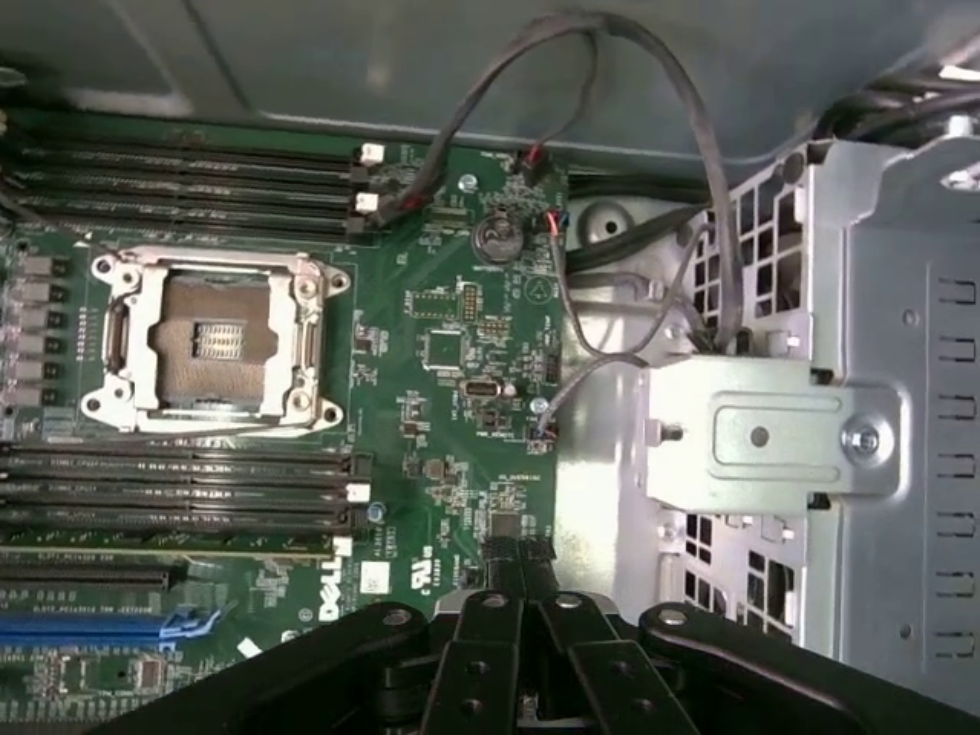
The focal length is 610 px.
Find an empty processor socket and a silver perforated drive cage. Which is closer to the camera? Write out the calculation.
Empty processor socket: at (207, 339), depth ≈ 24.6 cm
Silver perforated drive cage: at (827, 398), depth ≈ 19.2 cm
Compare the depths: 19.2 < 24.6
Answer: silver perforated drive cage
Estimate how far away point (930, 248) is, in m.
0.20
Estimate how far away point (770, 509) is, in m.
0.19
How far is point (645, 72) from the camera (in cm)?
20.4
